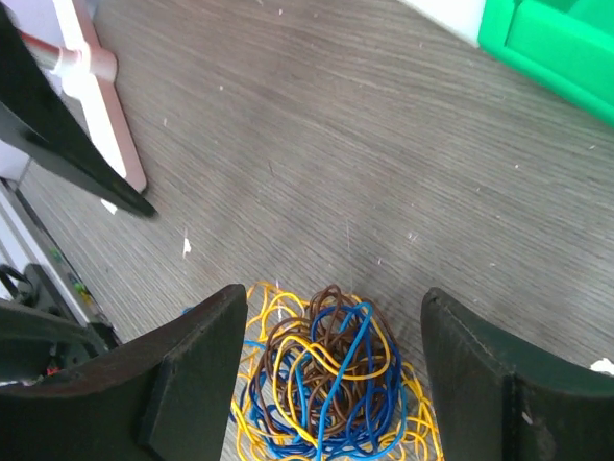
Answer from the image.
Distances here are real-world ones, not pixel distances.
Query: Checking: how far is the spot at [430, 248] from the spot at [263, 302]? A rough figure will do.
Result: about 0.12 meters
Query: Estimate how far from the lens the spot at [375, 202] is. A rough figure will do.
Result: about 0.26 meters
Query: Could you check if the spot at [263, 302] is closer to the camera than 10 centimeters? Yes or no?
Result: no
